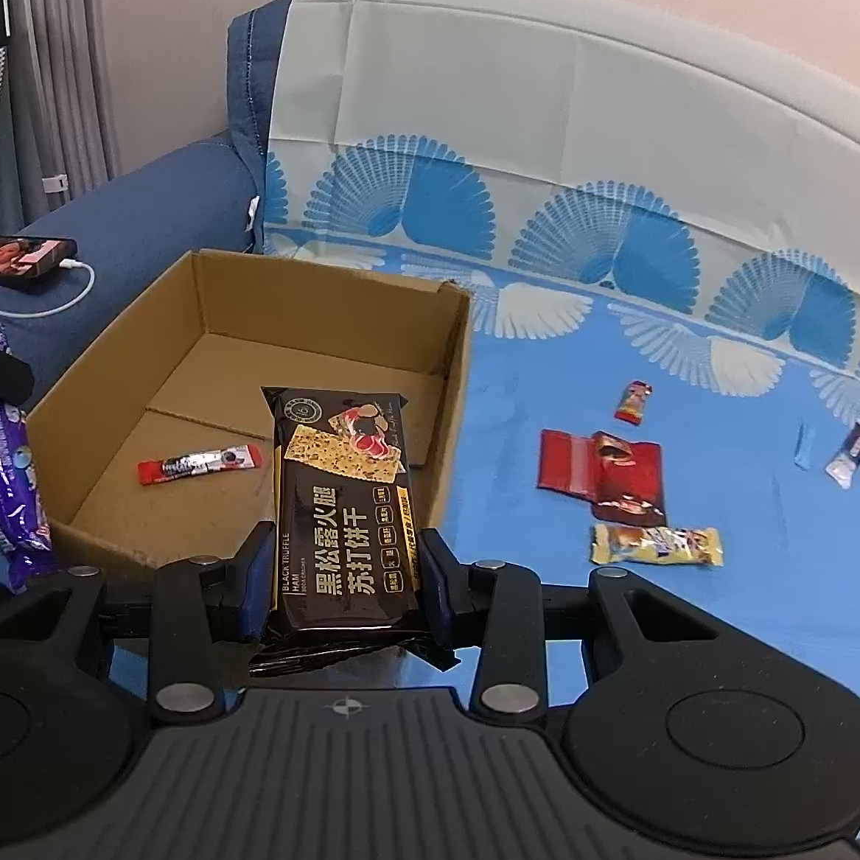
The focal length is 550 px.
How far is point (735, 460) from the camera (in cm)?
48.5
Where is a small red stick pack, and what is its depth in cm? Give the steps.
Pixel: (198, 466)
Edge pixels: (137, 474), (260, 454)
Size in pixels = √((260 − 137)² + (474 − 454)²) = 125 px
Physical size ≈ 10.6 cm
Distance = focal length × physical size ÷ size in pixels = 550 × 10.6 ÷ 125 = 46.6 cm
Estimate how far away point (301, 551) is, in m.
0.133
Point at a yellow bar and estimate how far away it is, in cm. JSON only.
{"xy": [656, 545], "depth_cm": 39.4}
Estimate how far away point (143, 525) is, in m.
0.398
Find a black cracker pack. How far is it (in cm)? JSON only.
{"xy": [343, 503], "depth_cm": 14.7}
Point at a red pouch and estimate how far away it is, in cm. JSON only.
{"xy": [603, 474], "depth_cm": 47.7}
